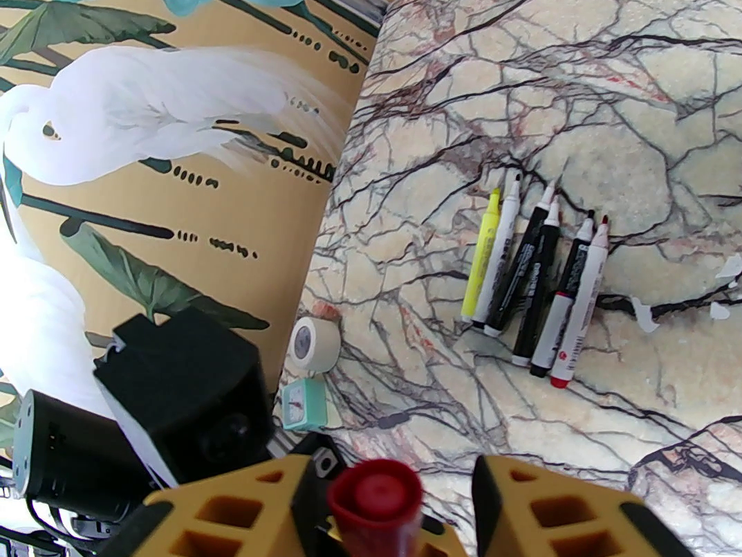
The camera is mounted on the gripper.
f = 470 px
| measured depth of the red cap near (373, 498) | 8 centimeters |
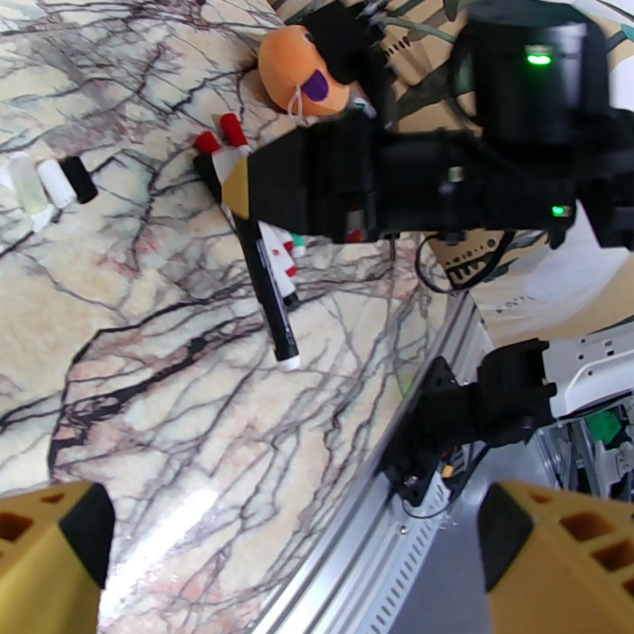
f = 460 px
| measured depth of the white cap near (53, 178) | 25 centimeters |
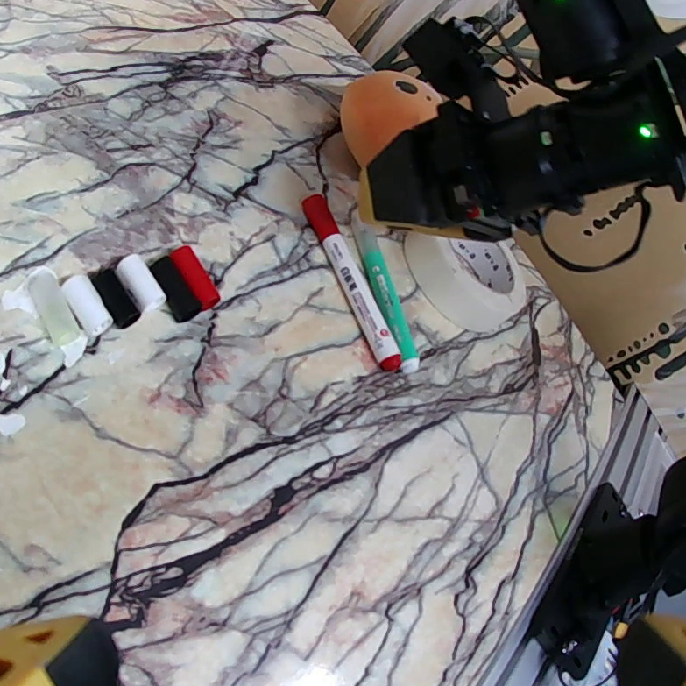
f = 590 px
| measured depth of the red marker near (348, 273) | 41 centimeters |
